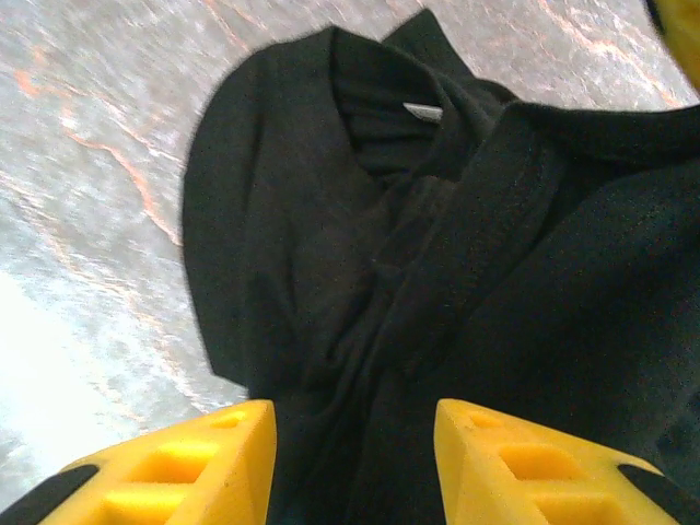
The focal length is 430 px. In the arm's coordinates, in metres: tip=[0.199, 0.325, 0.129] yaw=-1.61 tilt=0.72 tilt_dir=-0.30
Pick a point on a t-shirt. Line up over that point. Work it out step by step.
T-shirt: pixel (326, 213)
Going straight down, the gripper lands at: (319, 398)
Error right in the picture ~ 0.004 m
Error up in the picture ~ 0.072 m
Picture right, in the arm's axes = (cos(yaw), sin(yaw)) = (cos(-1.61), sin(-1.61)) = (-0.039, -0.999)
Picture up, in the arm's axes = (-sin(yaw), cos(yaw)) = (0.999, -0.039)
Move = error right * picture right + error up * picture up = 0.004 * (-0.039, -0.999) + 0.072 * (0.999, -0.039) = (0.072, -0.007) m
New position = tip + move = (0.199, 0.325) + (0.072, -0.007) = (0.271, 0.318) m
Length of the move = sqrt(0.072**2 + (-0.007)**2) = 0.072 m
Lined up before the move (within 0.02 m)? 0.072 >= 0.02, so no
